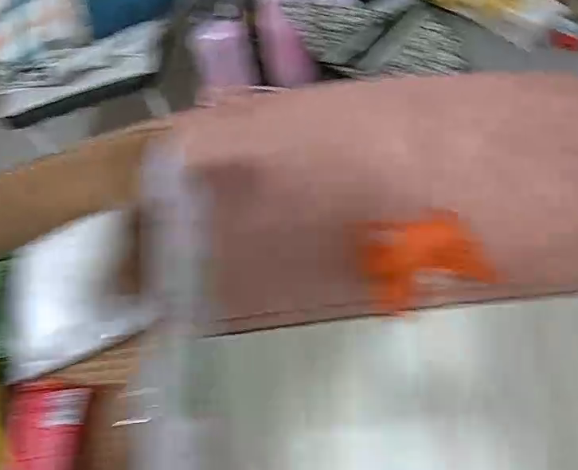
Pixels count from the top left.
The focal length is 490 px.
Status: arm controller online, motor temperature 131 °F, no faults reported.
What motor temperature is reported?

The reported motor temperature is 131 °F.

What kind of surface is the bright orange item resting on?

A plain pinkish-brown surface

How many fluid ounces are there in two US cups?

There are 16 US fluid ounces in two US cups.

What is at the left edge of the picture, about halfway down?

It is a blurry white object that looks like a packet or a sheet.

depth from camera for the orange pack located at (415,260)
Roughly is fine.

Approximately 13 inches.

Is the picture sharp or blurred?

Blurred

